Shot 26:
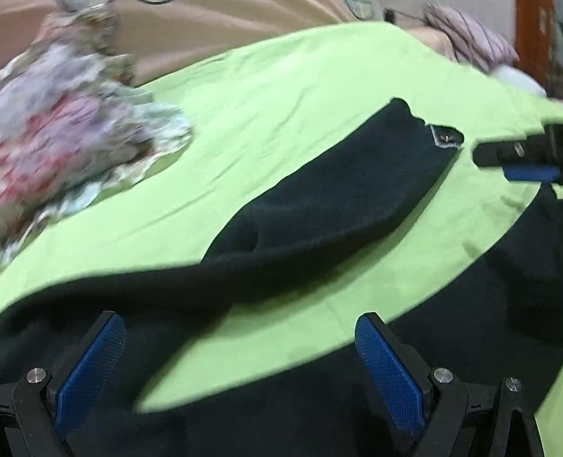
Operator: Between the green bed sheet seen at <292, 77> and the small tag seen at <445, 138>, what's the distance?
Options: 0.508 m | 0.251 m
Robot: 0.251 m
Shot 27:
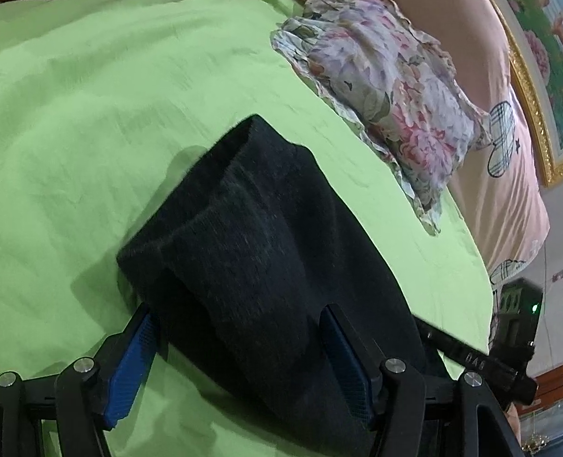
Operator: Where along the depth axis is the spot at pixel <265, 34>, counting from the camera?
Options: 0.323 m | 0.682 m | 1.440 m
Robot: 0.323 m
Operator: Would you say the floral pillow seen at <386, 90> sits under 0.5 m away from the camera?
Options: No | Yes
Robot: Yes
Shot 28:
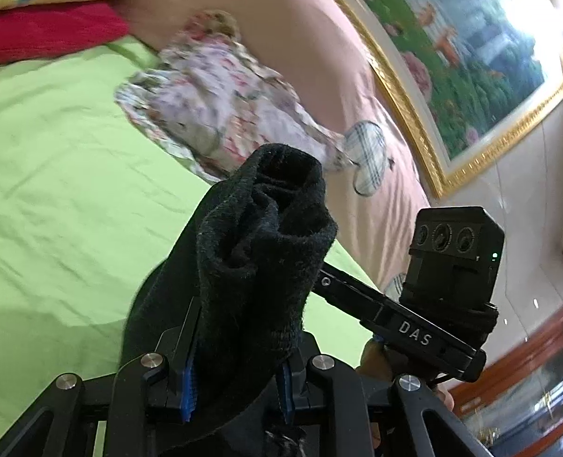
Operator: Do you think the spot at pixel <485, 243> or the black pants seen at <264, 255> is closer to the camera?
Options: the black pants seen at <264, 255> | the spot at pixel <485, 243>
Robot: the black pants seen at <264, 255>
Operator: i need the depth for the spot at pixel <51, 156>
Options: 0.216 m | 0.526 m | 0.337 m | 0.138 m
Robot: 0.216 m
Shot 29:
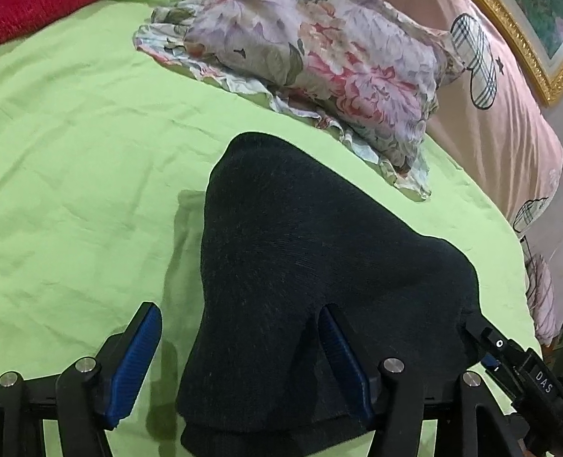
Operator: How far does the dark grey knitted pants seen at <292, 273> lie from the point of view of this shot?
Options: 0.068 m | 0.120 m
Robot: 0.120 m
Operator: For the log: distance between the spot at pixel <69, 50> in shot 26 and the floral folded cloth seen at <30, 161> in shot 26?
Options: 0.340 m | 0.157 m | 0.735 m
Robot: 0.157 m
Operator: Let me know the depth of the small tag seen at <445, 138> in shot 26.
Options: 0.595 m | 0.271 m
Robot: 0.271 m
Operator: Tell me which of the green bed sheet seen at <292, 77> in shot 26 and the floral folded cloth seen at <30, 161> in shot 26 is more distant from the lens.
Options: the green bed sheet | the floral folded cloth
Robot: the green bed sheet
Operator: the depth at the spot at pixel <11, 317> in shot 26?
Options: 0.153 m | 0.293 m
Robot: 0.153 m
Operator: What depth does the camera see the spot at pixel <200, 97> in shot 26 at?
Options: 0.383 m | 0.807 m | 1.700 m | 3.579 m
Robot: 0.383 m
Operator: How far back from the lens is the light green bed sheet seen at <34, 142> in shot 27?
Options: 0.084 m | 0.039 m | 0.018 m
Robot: 0.084 m
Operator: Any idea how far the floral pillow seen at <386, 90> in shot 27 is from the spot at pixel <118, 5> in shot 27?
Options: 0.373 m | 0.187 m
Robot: 0.373 m
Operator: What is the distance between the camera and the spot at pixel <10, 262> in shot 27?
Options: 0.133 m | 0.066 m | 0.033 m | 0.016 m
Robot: 0.066 m
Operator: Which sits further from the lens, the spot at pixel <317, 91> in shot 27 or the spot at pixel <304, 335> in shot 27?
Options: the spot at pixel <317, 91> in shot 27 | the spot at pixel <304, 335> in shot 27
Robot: the spot at pixel <317, 91> in shot 27
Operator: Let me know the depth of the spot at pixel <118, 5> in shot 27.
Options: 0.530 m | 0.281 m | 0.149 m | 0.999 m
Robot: 0.149 m
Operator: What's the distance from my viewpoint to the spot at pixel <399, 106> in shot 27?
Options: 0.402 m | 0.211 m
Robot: 0.402 m
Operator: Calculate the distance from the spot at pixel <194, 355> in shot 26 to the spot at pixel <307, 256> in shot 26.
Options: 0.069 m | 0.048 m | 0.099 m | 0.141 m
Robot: 0.099 m
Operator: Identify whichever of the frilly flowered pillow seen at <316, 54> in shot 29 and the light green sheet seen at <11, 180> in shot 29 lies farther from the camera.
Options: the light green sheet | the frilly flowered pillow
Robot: the frilly flowered pillow
